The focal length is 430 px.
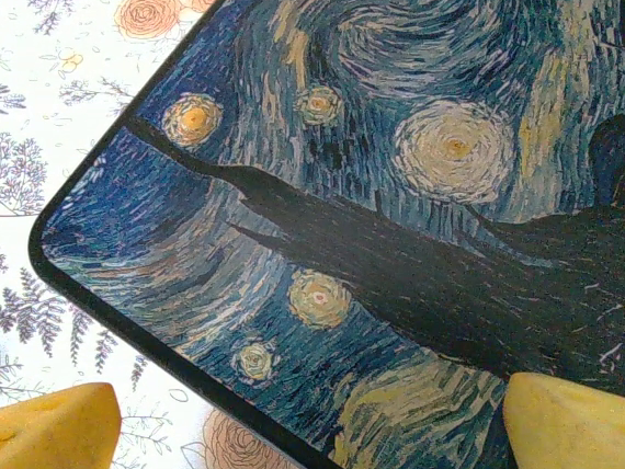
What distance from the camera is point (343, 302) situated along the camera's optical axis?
0.109 m

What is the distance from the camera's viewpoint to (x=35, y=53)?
0.245 metres

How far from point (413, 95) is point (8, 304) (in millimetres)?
203

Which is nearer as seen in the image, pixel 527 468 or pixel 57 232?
pixel 527 468

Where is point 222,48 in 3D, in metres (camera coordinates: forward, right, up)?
(0.130, -0.027, 0.056)

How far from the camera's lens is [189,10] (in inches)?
9.77

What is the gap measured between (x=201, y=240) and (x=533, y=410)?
0.086 metres

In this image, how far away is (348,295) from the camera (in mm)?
109

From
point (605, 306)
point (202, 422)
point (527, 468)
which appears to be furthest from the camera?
point (202, 422)

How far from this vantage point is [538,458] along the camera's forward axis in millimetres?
81

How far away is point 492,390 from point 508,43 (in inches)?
3.81

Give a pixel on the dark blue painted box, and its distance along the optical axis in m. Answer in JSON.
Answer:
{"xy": [386, 180], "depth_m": 0.119}

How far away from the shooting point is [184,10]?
9.77 inches

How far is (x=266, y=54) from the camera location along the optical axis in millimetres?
128

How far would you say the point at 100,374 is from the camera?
18.5cm

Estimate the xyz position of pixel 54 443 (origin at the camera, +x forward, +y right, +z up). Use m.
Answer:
(0.072, -0.045, -0.036)

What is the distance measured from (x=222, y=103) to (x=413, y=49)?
58mm

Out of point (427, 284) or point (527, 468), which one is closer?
point (527, 468)
